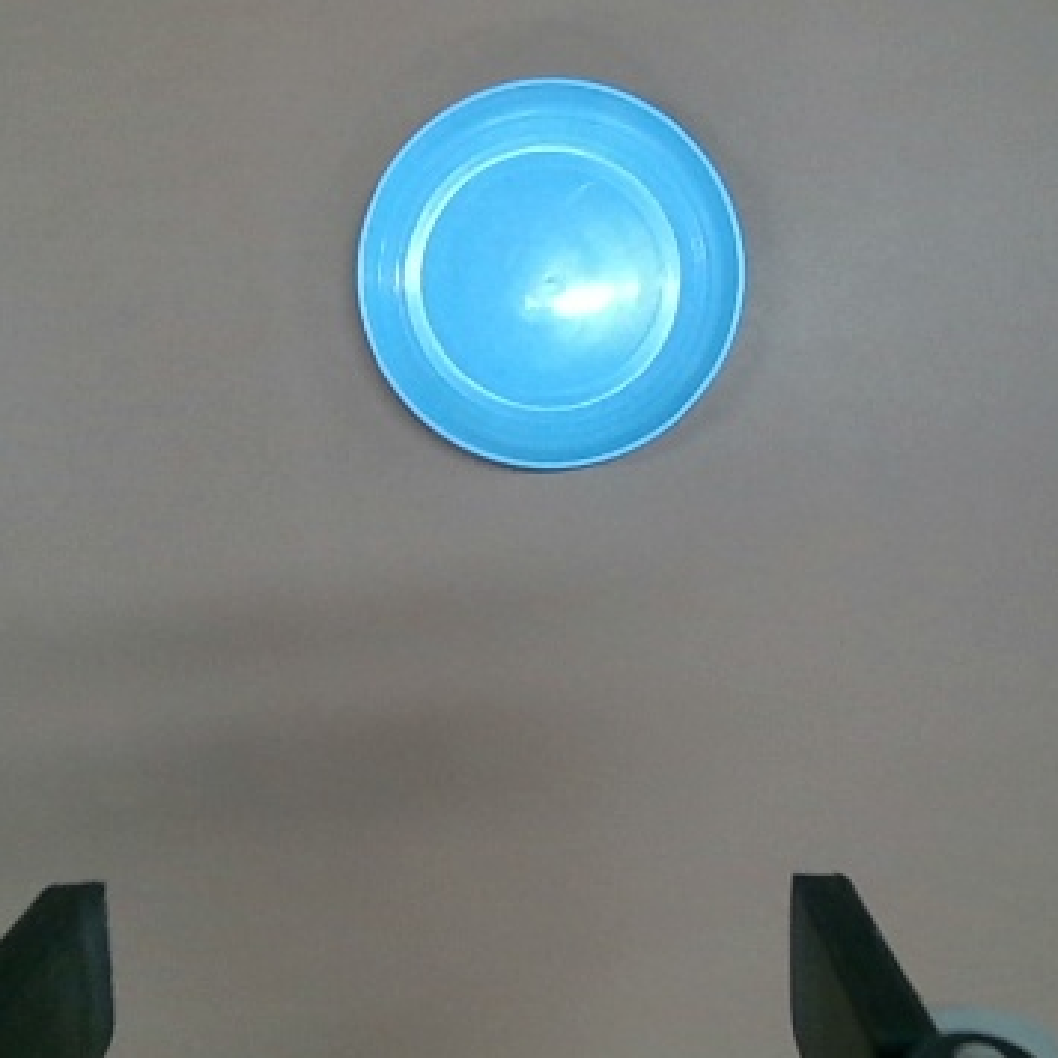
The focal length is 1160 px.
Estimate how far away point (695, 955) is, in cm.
62.8
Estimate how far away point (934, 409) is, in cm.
60.8
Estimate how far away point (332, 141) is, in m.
0.61
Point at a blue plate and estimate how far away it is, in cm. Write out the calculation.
Position in the image: (549, 236)
Opposite edges: (414, 137), (688, 411)
Apparent size = sqrt((688 - 414)**2 + (411 - 137)**2) = 387 px
True size ~ 19.8 cm
Depth = focal length * true size / apparent size = 1160 * 19.8 / 387 = 59.3 cm
